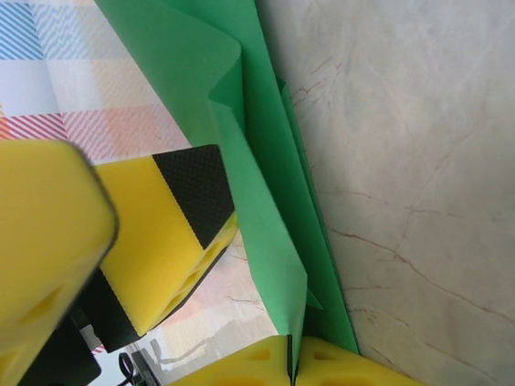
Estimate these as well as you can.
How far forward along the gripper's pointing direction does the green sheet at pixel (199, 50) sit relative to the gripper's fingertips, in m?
~0.028m.

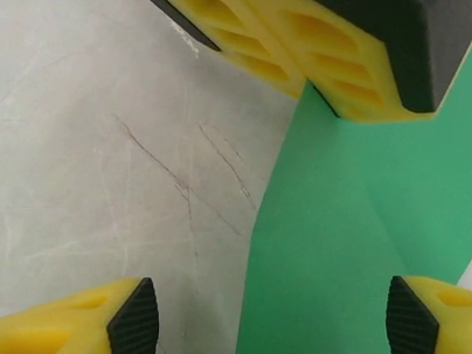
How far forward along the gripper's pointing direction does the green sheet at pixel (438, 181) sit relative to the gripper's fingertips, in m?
~0.061m.

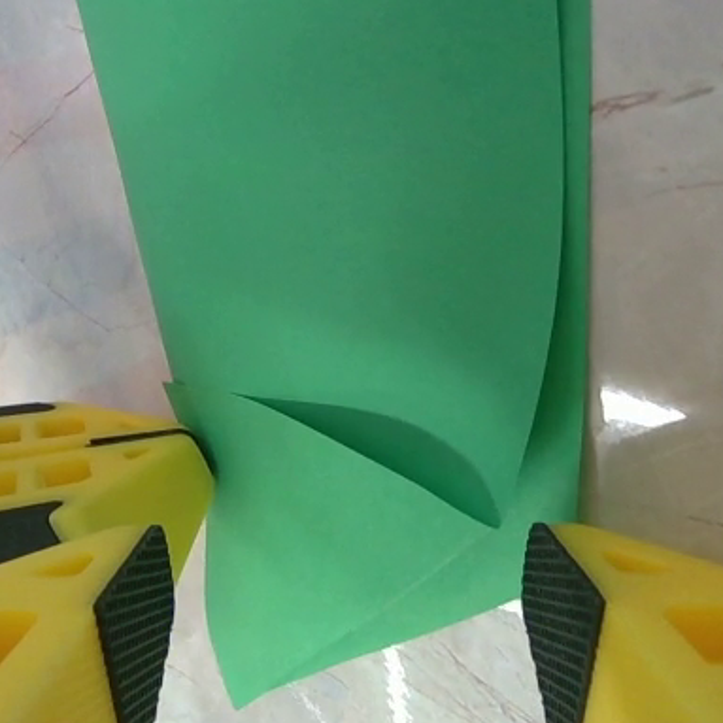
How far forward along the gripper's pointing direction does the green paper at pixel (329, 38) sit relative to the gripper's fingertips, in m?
~0.037m.

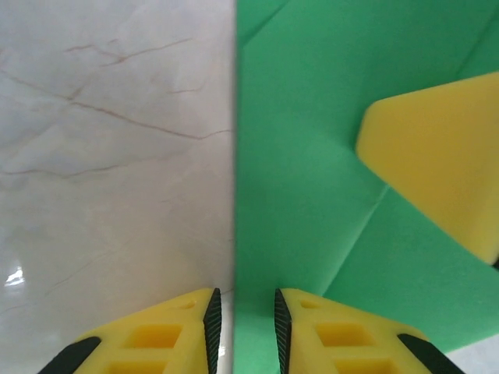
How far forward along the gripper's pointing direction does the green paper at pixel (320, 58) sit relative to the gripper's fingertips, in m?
~0.019m.

